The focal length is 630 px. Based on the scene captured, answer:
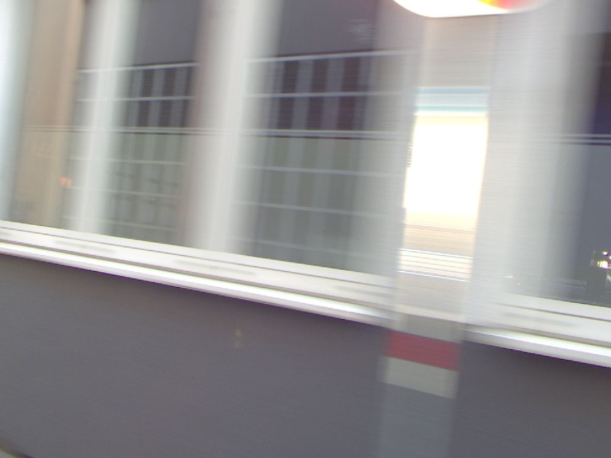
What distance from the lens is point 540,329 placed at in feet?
8.08

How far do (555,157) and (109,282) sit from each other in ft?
7.29

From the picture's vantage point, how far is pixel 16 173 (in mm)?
4152

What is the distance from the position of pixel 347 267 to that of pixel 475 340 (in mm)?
719

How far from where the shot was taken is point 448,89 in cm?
243

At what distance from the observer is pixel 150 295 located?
3.16 m

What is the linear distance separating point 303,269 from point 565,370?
118 cm

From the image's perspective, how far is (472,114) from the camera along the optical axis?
2510 millimetres

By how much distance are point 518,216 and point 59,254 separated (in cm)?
258

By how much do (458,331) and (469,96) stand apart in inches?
34.0

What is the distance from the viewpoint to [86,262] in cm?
355

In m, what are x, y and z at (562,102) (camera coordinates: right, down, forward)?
(0.97, -0.46, 2.51)

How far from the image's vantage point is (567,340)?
240 centimetres

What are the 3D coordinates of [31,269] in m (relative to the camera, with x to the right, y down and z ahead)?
(-1.60, 0.23, 3.57)

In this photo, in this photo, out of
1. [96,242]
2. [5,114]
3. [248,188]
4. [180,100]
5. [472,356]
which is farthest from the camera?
[180,100]

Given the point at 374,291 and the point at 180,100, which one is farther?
the point at 180,100

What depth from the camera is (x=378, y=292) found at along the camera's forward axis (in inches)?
109

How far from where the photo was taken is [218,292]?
2.93m

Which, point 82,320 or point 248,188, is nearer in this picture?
point 248,188

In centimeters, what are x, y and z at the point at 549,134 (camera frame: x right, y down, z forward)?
(93, -35, 251)

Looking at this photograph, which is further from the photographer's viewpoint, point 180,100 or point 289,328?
point 180,100

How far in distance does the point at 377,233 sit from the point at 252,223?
2.20ft

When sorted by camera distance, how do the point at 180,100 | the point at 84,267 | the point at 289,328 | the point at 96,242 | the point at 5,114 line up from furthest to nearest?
1. the point at 180,100
2. the point at 5,114
3. the point at 96,242
4. the point at 84,267
5. the point at 289,328
